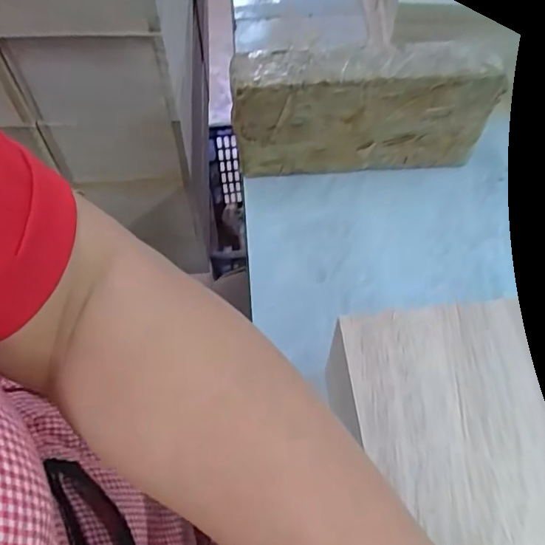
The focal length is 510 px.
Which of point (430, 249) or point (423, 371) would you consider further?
point (430, 249)

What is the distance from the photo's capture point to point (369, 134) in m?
0.42

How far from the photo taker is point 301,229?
430 millimetres

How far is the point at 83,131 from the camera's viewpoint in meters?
0.46

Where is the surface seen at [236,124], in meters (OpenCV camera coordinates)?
(-0.029, -0.121, 0.417)

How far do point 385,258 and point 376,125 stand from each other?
109 millimetres

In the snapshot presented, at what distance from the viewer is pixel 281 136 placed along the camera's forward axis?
0.42 meters

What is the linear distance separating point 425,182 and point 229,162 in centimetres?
81.2

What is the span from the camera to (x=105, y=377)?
0.616 ft

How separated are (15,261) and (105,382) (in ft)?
0.17

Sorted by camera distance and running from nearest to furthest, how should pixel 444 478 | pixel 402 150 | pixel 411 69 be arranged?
1. pixel 444 478
2. pixel 411 69
3. pixel 402 150

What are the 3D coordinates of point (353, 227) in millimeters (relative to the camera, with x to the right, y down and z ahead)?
(68, -38, 431)

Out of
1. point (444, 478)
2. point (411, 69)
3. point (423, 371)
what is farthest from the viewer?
point (411, 69)

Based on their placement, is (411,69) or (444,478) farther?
(411,69)

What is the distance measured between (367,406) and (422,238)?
0.20 meters

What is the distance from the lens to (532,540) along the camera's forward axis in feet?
0.76

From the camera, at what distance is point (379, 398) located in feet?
0.86

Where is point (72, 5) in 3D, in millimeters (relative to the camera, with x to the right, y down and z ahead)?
(-163, -217, 415)

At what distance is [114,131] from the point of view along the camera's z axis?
1.507ft

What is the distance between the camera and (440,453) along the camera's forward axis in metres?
0.25

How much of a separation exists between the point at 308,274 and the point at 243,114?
0.14 m
